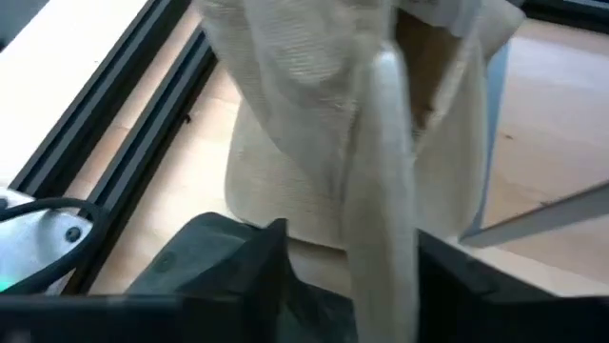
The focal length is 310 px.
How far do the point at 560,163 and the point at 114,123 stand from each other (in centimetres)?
33.5

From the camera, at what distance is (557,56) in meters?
0.254

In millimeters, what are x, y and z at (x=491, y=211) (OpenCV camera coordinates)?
(125, 25, 208)

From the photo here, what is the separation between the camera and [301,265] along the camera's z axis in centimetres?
19.8

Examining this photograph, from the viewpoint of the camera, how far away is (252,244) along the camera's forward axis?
8.3 cm

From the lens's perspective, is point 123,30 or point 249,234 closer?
point 249,234

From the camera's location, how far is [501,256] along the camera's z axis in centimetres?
19.7

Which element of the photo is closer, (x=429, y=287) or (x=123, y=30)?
(x=429, y=287)

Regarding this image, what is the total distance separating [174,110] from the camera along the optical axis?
23.0cm

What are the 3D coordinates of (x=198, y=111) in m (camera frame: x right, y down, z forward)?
(-0.086, -0.050, 0.245)

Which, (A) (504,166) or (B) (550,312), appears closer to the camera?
(B) (550,312)

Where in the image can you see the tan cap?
(362, 125)

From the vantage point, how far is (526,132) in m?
0.229

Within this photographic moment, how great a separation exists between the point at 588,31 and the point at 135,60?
0.383 metres

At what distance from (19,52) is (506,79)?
417mm

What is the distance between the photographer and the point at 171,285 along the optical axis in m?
0.129

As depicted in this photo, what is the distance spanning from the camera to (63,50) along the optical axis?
264mm

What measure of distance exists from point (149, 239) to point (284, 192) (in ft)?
0.321
